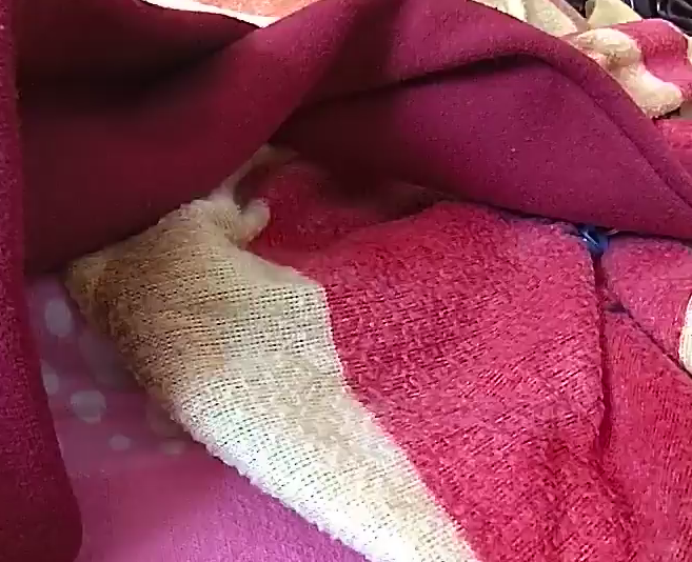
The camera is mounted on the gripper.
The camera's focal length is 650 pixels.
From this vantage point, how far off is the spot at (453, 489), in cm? roughly 9.9 cm
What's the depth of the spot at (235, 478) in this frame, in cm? roughly 10.9 cm
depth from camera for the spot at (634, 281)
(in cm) roughly 14.9 cm
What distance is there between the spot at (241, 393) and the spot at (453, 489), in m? roughly 0.038 m
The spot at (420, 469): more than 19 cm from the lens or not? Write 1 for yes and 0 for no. 0
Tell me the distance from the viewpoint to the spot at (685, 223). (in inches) roughly 6.2 in
